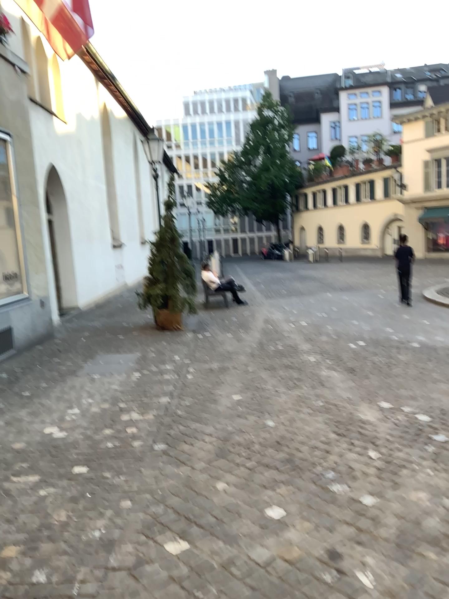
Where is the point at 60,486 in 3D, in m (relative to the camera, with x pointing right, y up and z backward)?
(-1.09, -1.30, -3.35)

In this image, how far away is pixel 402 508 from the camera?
9.05 ft

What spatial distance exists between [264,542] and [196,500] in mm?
630

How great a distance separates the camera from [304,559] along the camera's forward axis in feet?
7.75

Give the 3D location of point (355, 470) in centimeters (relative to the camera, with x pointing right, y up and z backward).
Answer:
(87, -117, -329)

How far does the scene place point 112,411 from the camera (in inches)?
196

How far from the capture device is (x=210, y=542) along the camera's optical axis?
2.56 meters

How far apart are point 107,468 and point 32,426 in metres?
1.45

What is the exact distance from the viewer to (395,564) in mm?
2270

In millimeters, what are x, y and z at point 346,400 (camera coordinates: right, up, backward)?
(1180, -1032, -4793)

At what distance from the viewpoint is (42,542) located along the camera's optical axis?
265cm

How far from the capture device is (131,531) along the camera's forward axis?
2.72 meters

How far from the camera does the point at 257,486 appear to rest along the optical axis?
318 cm

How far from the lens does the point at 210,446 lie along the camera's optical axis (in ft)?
12.9

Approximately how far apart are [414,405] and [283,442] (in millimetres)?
1401
